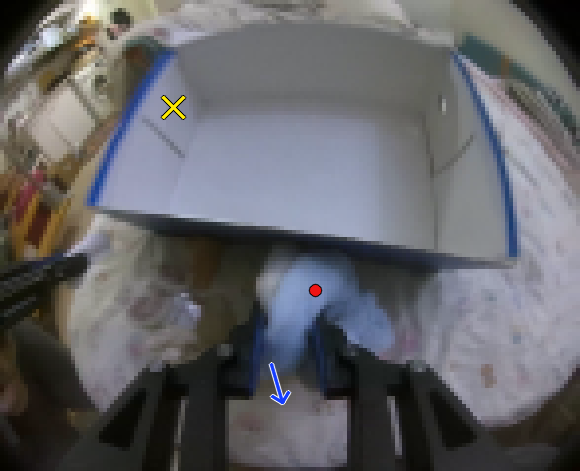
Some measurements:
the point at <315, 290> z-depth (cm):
12
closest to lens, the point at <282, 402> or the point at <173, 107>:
point at <282, 402>
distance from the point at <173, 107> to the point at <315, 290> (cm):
26
